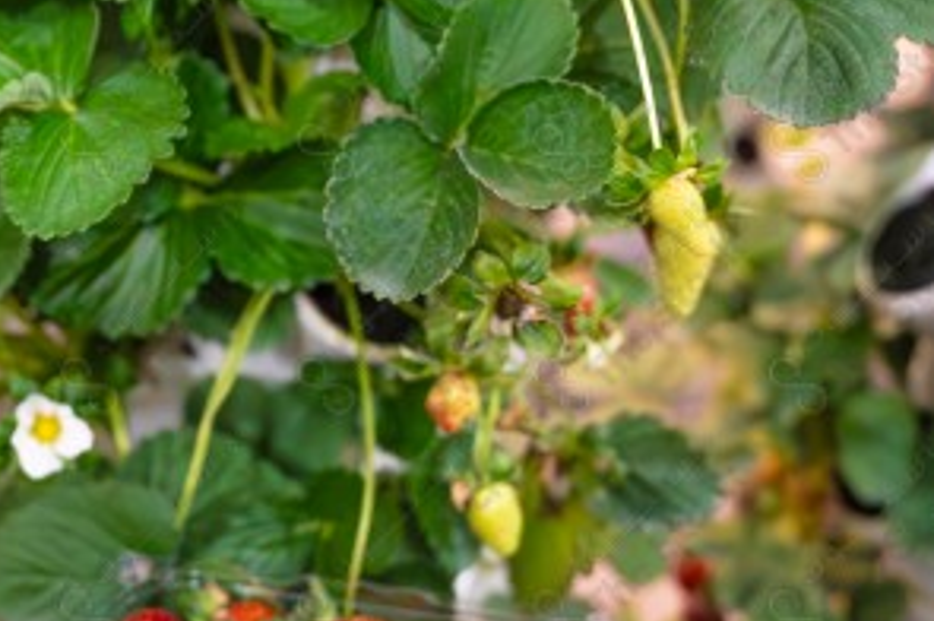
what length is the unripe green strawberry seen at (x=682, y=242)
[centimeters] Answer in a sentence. That's around 3.8 cm.
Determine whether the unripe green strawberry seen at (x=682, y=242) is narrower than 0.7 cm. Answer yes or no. no
